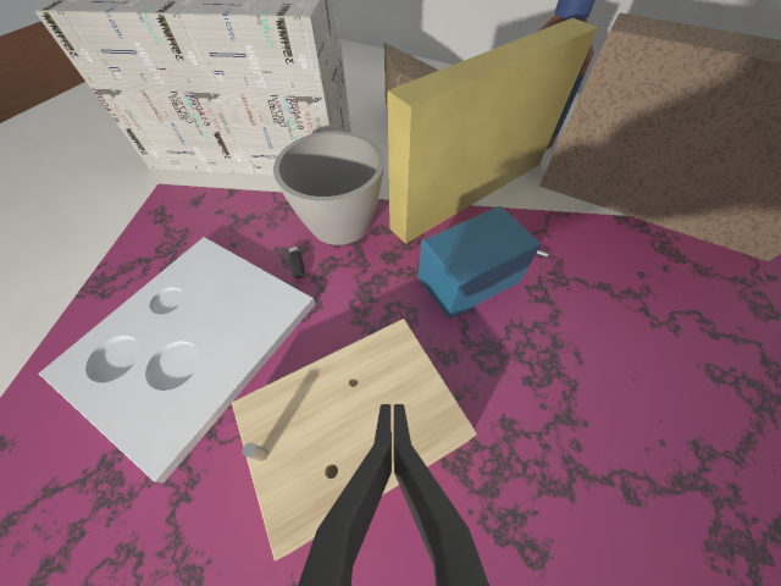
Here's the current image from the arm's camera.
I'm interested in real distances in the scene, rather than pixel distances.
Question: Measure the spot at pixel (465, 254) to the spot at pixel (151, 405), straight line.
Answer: about 236 mm

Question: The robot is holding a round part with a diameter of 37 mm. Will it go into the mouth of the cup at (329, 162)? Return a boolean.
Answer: true

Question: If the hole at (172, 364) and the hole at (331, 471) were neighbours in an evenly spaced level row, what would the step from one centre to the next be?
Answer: about 140 mm

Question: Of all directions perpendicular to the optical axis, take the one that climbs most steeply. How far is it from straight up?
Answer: about 57°

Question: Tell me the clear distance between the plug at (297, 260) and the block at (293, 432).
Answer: about 88 mm

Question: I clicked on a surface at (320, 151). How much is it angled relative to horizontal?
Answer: about 80°

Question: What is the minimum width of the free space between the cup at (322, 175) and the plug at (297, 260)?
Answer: about 18 mm

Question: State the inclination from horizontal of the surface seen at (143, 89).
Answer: about 90°

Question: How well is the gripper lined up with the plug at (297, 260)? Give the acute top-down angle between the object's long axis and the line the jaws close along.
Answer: about 72°

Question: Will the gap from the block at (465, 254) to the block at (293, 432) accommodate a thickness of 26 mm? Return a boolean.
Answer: true

